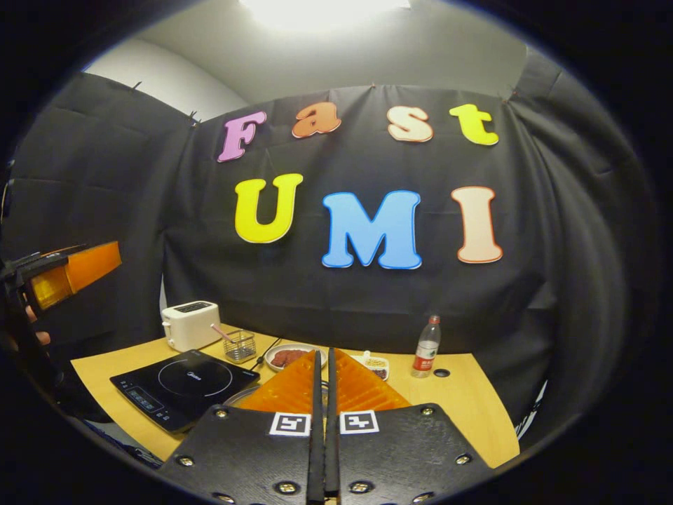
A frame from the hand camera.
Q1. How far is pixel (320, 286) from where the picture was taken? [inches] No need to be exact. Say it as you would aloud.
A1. thirty-two inches

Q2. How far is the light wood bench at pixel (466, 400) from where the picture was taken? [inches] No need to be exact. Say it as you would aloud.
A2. fifteen inches

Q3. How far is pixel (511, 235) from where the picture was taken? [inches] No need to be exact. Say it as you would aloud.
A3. twenty-four inches

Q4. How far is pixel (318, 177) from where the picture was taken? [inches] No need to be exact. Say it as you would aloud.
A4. thirty-two inches

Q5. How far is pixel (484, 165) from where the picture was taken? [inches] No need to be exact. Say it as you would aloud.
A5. twenty-six inches

